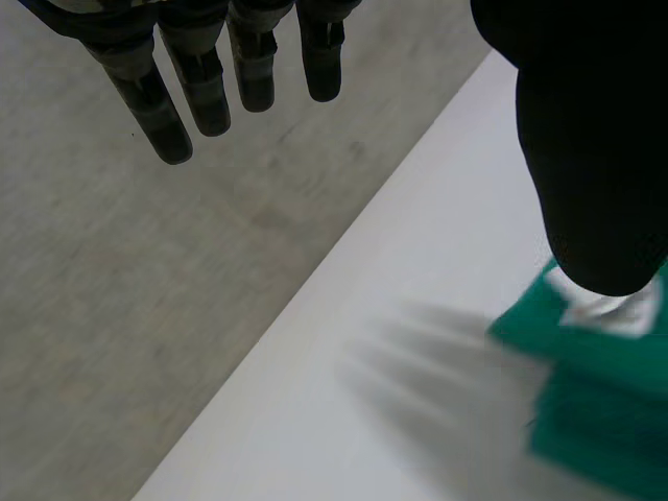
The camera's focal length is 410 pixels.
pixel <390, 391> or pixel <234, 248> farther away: Pixel <234, 248>.
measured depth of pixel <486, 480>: 8 inches.
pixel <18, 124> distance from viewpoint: 19 inches.
